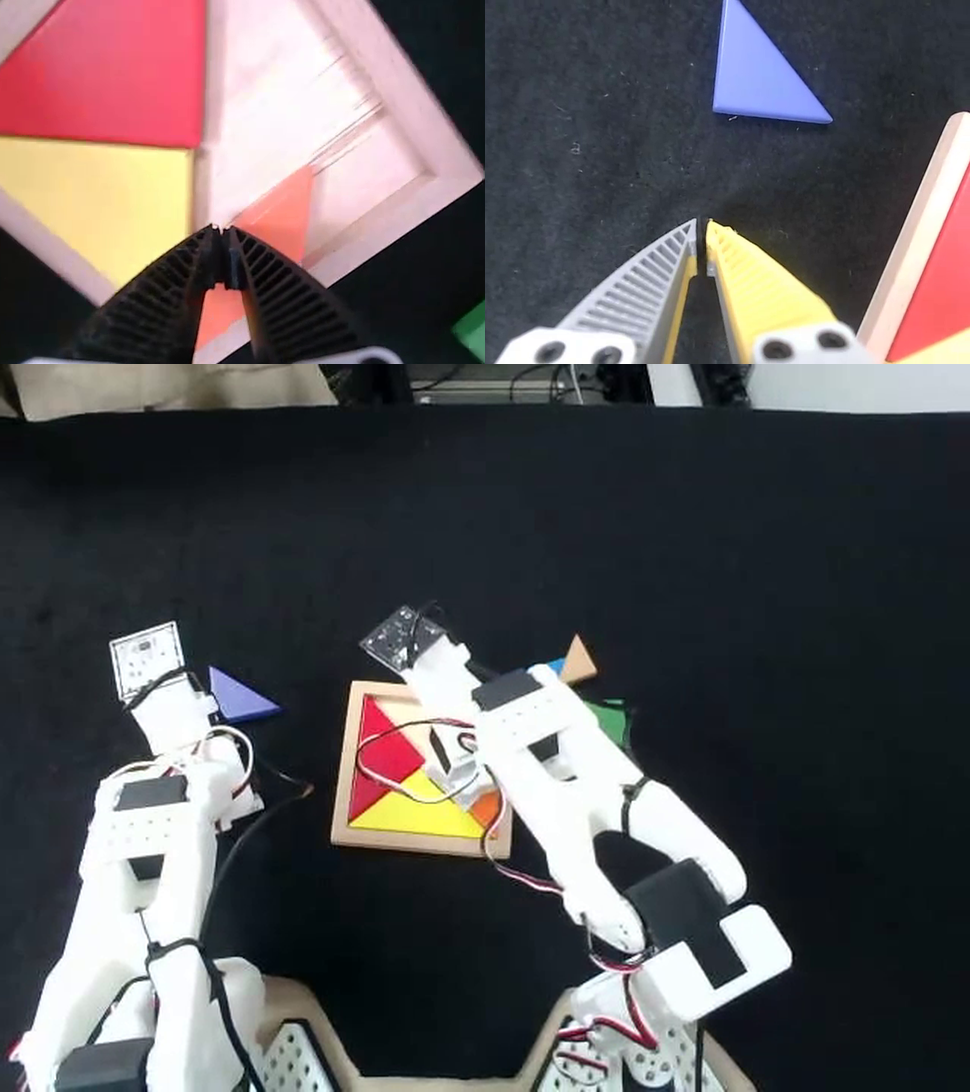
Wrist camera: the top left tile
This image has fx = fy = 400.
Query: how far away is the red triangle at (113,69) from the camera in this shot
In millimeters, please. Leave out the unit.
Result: 111
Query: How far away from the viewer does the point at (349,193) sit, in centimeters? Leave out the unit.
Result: 12.5
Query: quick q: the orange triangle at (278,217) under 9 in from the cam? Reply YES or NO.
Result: YES
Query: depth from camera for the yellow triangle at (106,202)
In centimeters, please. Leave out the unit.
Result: 12.3
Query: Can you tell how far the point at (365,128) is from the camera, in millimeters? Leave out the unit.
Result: 118
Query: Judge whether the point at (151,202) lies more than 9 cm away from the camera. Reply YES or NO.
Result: YES
